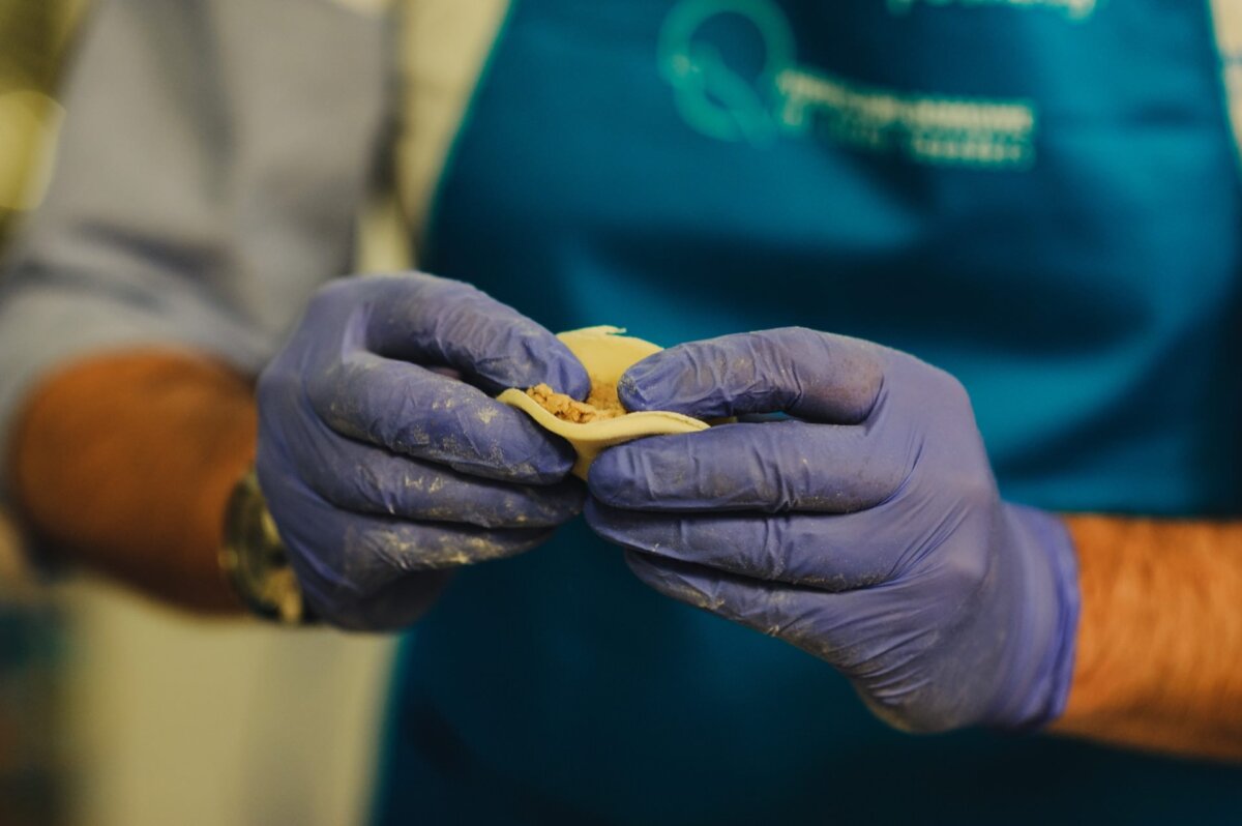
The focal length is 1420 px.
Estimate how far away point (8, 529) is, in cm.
62.4
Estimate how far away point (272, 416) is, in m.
0.46
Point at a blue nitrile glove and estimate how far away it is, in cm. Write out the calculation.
Position in the image: (847, 523)
Opposite edges: (623, 381), (1070, 669)
Size in the image = √((1070 − 623)² + (669 − 381)²) = 532 px
Actual size ≈ 15.8 cm
Depth = focal length × actual size ÷ size in the image = 1420 × 15.8 ÷ 532 = 42.2 cm
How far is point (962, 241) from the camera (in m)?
0.51
